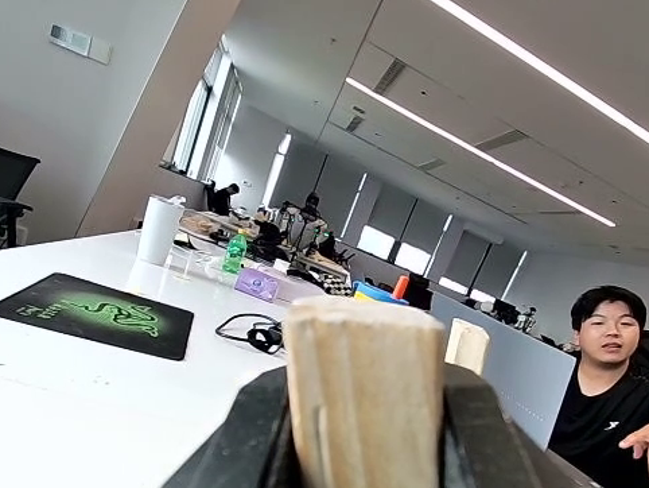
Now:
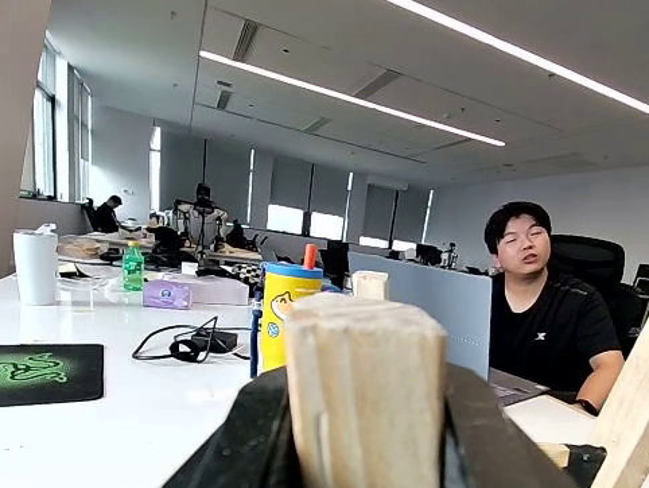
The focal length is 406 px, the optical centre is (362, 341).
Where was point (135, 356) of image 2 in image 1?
[217, 331]
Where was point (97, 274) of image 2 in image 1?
[203, 249]
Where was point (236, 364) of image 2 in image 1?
hidden
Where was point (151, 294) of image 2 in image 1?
[244, 280]
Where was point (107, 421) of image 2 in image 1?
[180, 382]
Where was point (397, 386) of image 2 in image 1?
moved
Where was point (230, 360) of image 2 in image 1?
hidden
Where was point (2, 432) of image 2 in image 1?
[95, 364]
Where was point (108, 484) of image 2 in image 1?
[169, 439]
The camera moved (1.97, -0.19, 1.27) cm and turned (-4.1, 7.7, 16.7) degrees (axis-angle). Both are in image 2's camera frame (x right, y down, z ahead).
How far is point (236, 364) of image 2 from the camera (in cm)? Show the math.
Same point in image 1: hidden, so can't triangulate
Depth ≈ 75.5 cm
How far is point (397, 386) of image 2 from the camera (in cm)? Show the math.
Same point in image 1: it moved, so can't triangulate
Depth ≈ 6.4 cm
